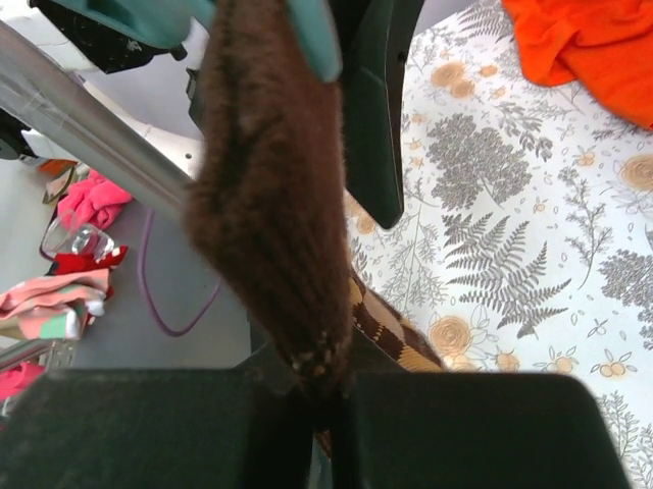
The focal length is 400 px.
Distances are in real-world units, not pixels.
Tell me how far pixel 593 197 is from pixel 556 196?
0.103 ft

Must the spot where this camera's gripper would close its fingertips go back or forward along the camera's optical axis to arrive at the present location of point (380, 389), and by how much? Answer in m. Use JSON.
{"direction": "back", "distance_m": 0.116}

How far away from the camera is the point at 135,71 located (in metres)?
0.659

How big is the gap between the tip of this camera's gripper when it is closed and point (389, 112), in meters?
0.094

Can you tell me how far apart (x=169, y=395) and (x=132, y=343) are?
2.197ft

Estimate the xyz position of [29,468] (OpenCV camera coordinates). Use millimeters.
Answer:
(-22, 16, 30)

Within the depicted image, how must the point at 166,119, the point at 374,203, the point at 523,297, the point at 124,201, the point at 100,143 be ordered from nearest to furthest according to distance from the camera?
the point at 100,143, the point at 374,203, the point at 523,297, the point at 166,119, the point at 124,201

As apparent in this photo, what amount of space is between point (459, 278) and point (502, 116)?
0.212m

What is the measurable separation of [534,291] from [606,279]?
5.8cm

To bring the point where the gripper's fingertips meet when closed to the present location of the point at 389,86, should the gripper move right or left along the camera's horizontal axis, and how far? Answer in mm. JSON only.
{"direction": "right", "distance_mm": 30}

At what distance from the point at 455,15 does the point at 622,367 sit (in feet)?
1.735

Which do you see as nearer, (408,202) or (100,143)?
(100,143)

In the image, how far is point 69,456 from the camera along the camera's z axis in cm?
3.0

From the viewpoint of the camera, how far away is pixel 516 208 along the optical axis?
41.5 cm

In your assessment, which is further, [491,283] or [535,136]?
[535,136]

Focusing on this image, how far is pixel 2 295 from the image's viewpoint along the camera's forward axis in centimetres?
61.7

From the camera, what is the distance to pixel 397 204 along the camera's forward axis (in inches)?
7.09

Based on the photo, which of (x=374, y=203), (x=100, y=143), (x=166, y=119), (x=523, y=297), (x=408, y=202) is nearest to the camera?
(x=100, y=143)

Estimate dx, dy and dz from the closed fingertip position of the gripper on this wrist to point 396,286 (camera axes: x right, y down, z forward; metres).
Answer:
(0.078, 0.023, 0.293)

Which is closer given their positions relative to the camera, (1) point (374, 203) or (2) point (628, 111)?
(1) point (374, 203)

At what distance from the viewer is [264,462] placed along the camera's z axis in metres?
0.042

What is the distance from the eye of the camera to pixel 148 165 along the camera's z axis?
0.158 m

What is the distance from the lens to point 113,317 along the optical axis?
0.675 meters

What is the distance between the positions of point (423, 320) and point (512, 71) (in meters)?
0.335

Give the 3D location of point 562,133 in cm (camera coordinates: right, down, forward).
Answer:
(25.4, -12.4, 42.7)

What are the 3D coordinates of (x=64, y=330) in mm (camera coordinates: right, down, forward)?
(-432, 135, 654)

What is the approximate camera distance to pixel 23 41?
12.5 cm
